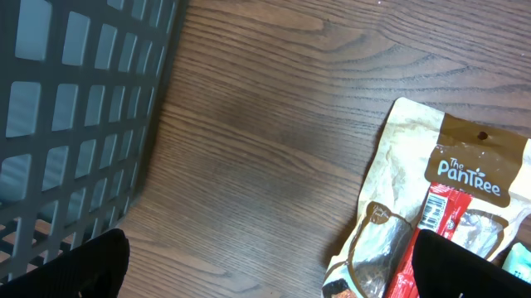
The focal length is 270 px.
To bring the tool in line with the green packet at (x=517, y=265), nudge it right.
To bring the tool in line with the barcode at (x=436, y=202), nudge it right.
To bring the tool in line with the grey basket at (x=85, y=48), nudge it left.
The estimated depth of the grey basket at (x=85, y=48) from the camera is 14 centimeters.
To be level with the barcode at (x=436, y=202), the gripper must still advance 11 centimeters.
